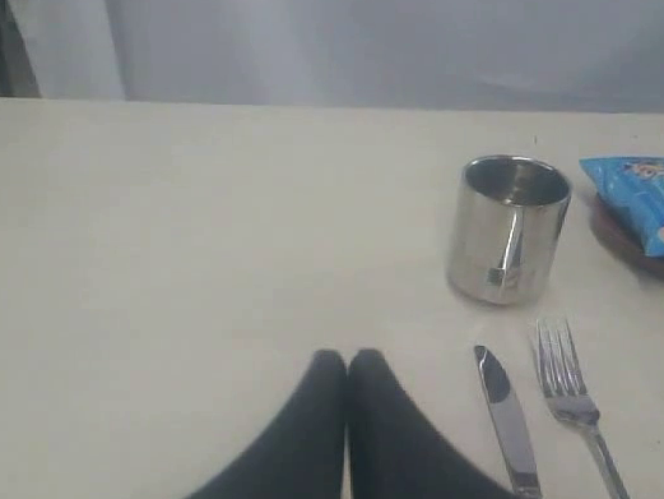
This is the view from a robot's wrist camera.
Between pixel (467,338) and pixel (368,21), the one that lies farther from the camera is pixel (368,21).
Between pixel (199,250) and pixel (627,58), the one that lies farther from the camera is pixel (627,58).
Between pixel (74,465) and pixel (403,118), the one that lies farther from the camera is pixel (403,118).
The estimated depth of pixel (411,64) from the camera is 877 millimetres.
